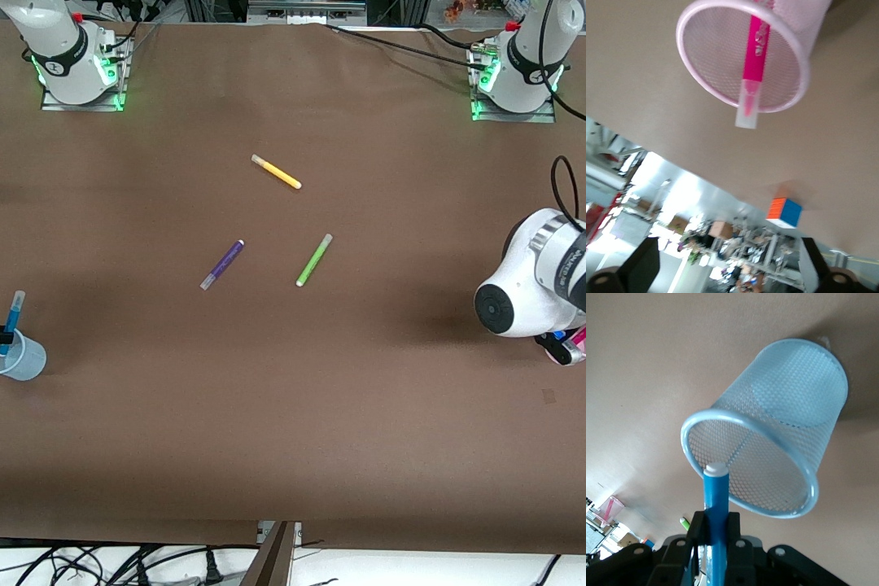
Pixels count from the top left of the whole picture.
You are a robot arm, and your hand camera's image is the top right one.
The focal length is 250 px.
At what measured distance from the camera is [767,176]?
1.850 ft

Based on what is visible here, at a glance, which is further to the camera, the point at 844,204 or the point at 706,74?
the point at 844,204

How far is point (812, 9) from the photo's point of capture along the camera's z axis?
14.1 centimetres

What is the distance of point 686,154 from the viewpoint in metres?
0.64

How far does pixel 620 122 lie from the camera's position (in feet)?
2.04

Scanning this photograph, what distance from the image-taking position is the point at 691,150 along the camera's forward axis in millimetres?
604

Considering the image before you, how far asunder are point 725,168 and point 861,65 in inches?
17.20

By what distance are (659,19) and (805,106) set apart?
19.6 centimetres

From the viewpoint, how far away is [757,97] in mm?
166

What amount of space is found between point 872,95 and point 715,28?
178 millimetres

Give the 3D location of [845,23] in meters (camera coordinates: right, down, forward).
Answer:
(0.094, -0.103, 0.204)

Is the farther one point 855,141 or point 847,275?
point 855,141

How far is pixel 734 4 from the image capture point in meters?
0.11

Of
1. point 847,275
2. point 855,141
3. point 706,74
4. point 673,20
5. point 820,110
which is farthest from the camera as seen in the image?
point 855,141

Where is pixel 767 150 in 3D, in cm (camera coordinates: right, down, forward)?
(6.5, 0.8, 45.4)

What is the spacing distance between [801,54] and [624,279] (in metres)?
0.13

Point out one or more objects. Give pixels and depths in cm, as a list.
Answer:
- pink marker (756, 51): 15.6 cm

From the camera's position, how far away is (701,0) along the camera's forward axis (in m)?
0.12
